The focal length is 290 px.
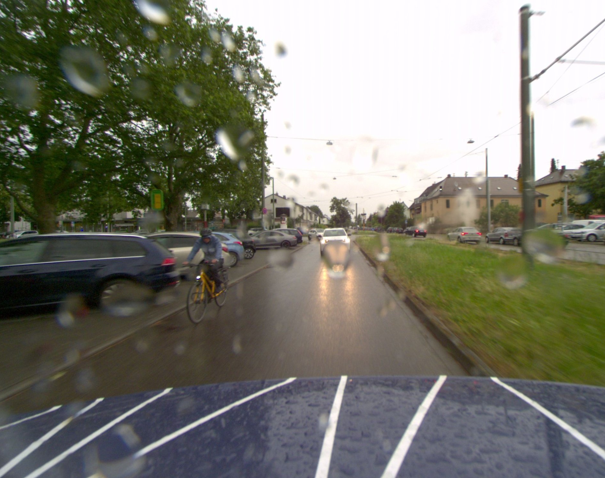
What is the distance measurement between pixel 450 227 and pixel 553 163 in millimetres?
42759

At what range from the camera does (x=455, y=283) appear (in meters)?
6.17

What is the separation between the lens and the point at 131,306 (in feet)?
20.5

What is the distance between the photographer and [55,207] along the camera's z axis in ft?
55.9

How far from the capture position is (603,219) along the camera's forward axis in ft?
78.7

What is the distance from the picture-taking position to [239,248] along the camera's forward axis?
1264 cm

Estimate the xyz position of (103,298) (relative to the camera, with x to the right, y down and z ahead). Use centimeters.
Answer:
(-359, 109, 612)

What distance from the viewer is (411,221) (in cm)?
6968

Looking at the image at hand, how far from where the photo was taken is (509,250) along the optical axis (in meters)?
13.7

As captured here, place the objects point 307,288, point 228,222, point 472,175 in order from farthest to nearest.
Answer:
1. point 228,222
2. point 472,175
3. point 307,288

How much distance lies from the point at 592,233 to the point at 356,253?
1983 centimetres

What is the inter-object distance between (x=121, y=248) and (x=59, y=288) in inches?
43.3

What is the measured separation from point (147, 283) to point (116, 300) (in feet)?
1.86

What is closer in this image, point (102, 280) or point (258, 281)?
point (102, 280)

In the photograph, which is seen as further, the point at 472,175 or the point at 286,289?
the point at 472,175

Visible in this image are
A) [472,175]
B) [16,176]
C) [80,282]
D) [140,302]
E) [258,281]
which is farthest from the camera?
[472,175]

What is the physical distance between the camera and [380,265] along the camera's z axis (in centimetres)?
1036

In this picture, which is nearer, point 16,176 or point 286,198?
point 16,176

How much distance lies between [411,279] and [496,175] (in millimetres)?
59139

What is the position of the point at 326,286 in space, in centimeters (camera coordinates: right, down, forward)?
(78, 135, 840)

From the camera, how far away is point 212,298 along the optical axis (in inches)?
239

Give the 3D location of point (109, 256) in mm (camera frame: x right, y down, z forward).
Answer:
(-3577, 319, 6234)

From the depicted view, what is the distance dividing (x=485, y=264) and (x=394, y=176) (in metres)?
18.3
